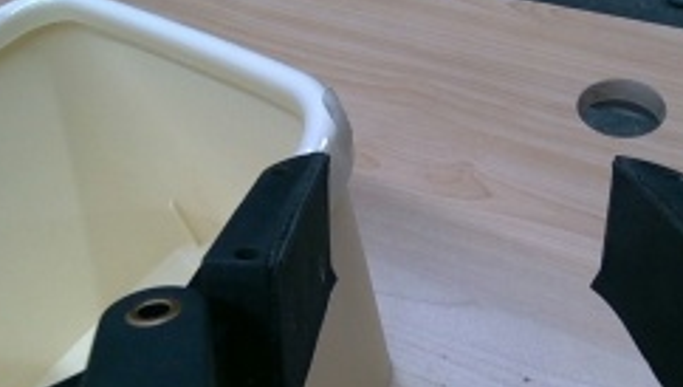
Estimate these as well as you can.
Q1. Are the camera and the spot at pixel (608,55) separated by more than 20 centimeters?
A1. Yes.

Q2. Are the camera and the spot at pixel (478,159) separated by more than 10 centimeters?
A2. Yes.

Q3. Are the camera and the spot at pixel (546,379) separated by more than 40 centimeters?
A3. No.

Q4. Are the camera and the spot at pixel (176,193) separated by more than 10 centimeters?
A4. Yes.

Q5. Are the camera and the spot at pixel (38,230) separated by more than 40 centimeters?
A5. No.

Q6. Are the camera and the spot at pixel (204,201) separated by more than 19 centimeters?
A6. Yes.

